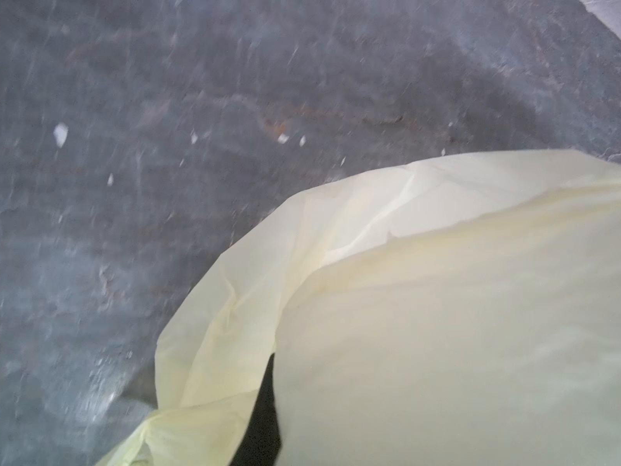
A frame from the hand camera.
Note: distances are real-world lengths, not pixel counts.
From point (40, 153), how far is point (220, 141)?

The distance is about 3.9 inches.

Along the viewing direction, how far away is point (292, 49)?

Its depth is about 7.1 inches.

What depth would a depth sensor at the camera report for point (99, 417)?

5.6 inches, roughly.

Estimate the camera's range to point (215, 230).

6.4 inches from the camera.

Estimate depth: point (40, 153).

Roughly 5.1 inches from the viewpoint.

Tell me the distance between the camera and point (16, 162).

Point (16, 162) sits about 5.0 inches away.

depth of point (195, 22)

Its depth is about 6.2 inches.

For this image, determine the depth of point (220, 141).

Its depth is about 6.5 inches.

